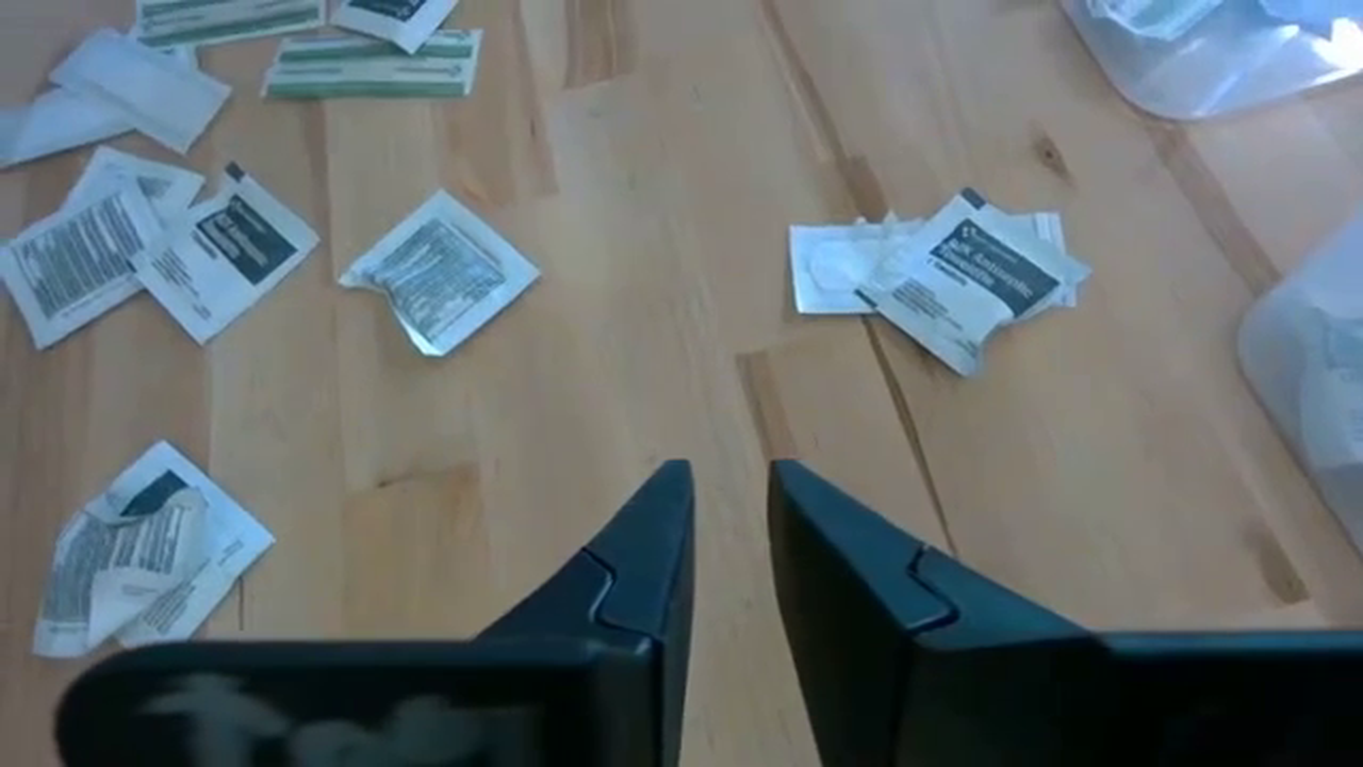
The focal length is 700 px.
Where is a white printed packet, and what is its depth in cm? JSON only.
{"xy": [441, 265], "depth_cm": 24.5}
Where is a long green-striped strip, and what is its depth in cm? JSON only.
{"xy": [209, 33], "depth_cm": 30.0}
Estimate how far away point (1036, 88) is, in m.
0.253
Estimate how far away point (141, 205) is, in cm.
26.4
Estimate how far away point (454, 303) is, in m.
0.238
